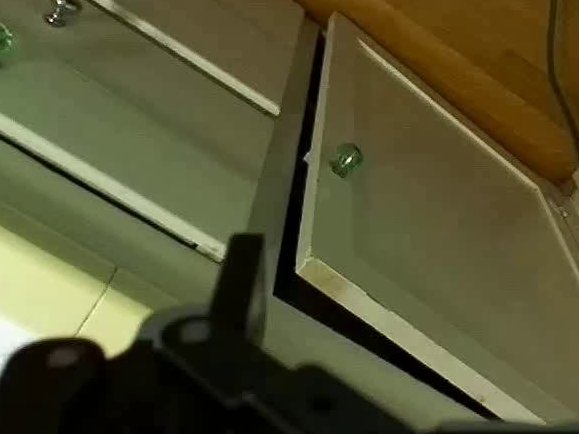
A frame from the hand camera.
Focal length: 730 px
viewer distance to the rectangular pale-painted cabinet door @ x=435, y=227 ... 0.756 metres
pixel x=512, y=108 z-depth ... 1.290 metres
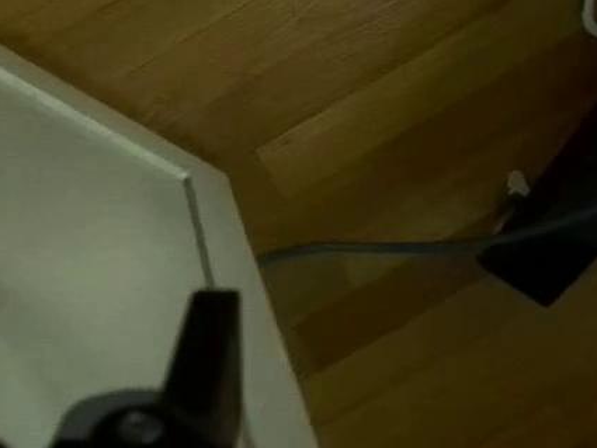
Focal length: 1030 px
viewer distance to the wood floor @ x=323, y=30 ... 0.891 metres
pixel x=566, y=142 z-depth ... 0.867 metres
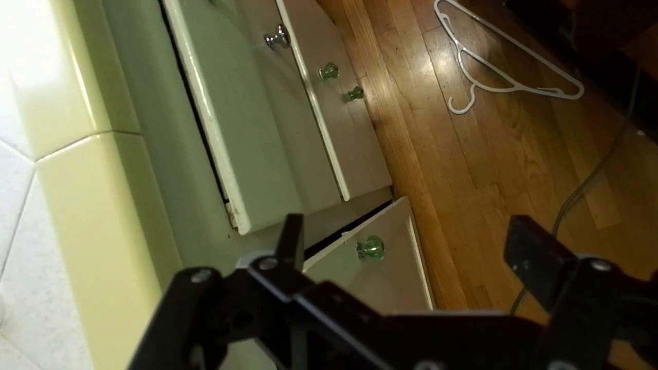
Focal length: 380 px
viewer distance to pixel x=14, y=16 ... 0.204 metres
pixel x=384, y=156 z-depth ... 1.062 metres
